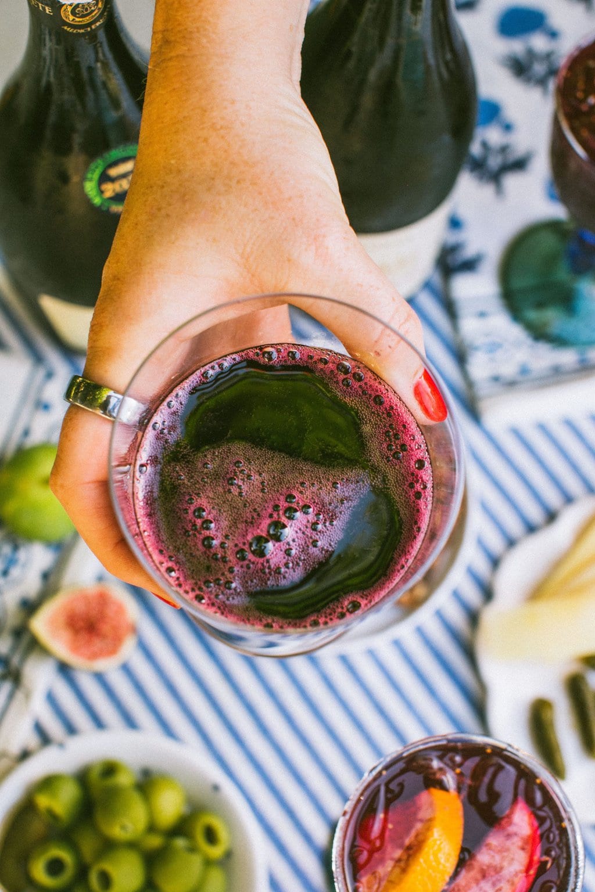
what is distance of the glass rim at x=279, y=302 to the camera
[a] 31.5 centimeters [b] 15.9 centimeters [c] 62.7 centimeters
[a]

For this image, is the camera closer to the glass of dark red wine at x=287, y=472 or not, when compared with the green olive at x=121, y=813?
[a] No [b] Yes
[b]

Range to the spot at pixel x=156, y=546?
[a] 16.7 centimeters [b] 8.5 centimeters [c] 64.3 centimeters [d] 32.8 centimeters
[d]

